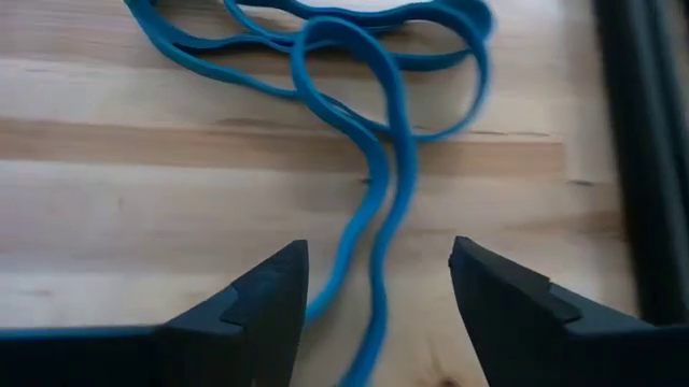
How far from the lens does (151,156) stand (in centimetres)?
14.6

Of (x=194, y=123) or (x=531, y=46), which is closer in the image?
(x=194, y=123)

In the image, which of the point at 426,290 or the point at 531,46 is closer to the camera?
the point at 426,290

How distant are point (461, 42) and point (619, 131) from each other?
0.09 meters

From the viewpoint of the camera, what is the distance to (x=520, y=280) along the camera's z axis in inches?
2.97

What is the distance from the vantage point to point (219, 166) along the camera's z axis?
14.8 centimetres

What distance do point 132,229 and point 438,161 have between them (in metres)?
0.13

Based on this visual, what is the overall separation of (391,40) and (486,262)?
0.400 feet

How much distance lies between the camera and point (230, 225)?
0.473 ft

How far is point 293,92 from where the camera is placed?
0.510 ft

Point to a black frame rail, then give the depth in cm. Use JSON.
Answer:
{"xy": [646, 161], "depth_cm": 16.0}

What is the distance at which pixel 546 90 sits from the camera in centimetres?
17.4

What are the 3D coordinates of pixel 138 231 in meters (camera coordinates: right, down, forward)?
(-0.086, 0.015, 0.139)

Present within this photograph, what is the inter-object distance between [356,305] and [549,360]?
9.1cm

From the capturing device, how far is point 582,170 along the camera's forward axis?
167 millimetres

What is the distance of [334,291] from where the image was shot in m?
0.14

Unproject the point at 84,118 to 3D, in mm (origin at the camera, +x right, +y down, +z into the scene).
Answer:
(-112, -31, 146)
